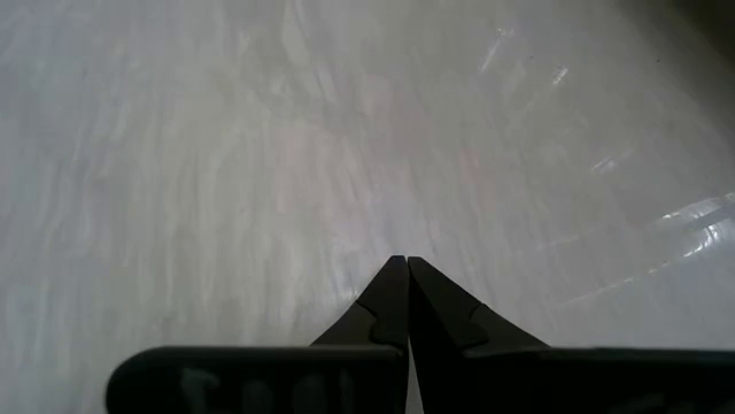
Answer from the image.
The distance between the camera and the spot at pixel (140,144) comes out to 11.5 cm.
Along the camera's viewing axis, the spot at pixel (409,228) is 12.1 cm out.
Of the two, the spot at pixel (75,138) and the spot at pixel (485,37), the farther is the spot at pixel (485,37).
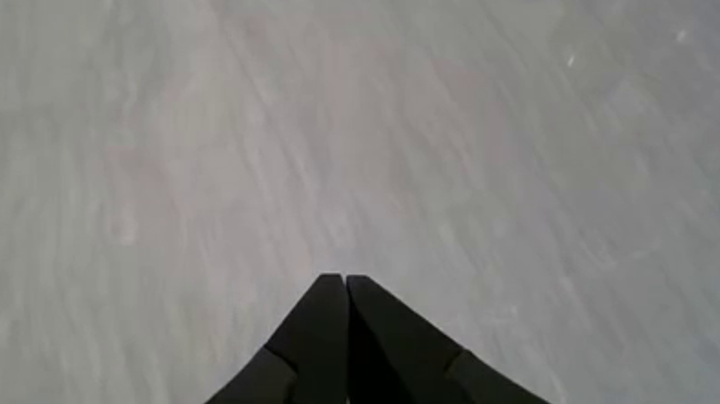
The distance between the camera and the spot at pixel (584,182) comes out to 15.4 cm.
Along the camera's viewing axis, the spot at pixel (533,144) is 15.8 cm out.
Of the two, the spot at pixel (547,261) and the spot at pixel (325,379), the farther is the spot at pixel (547,261).
